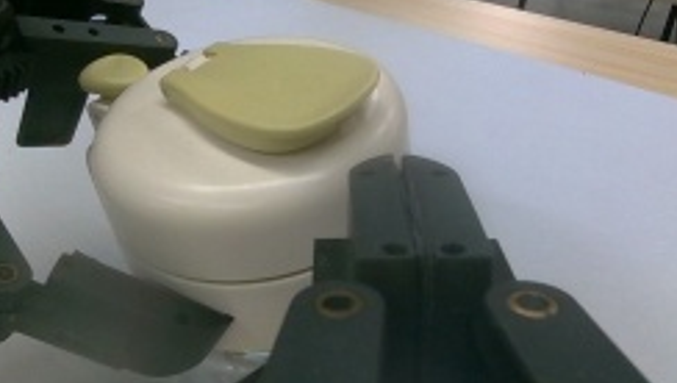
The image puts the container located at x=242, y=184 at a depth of 12.5 centimetres.
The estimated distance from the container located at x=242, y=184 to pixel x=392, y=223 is 5.0 centimetres.
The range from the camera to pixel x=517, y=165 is 29.8 centimetres.
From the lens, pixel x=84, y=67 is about 17.7 centimetres away.
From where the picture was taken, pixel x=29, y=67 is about 16.8 centimetres away.
